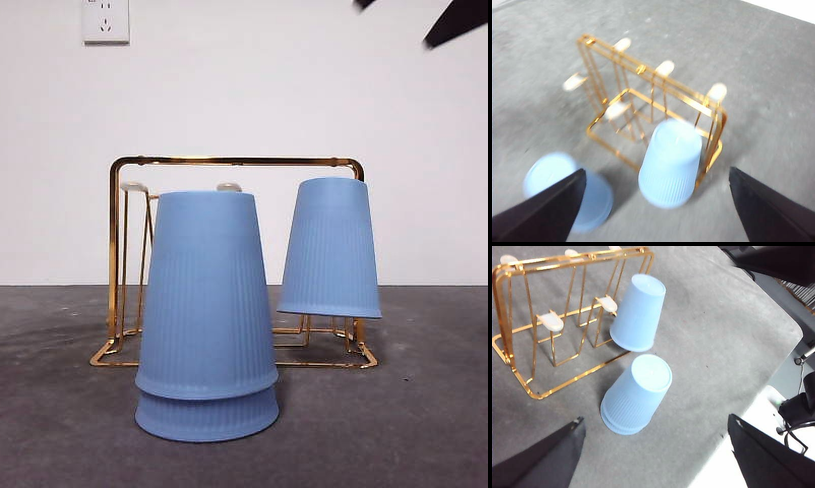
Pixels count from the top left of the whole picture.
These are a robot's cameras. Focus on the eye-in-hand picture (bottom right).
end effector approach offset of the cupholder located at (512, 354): 0.20 m.
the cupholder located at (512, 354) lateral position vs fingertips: 0.20 m to the left.
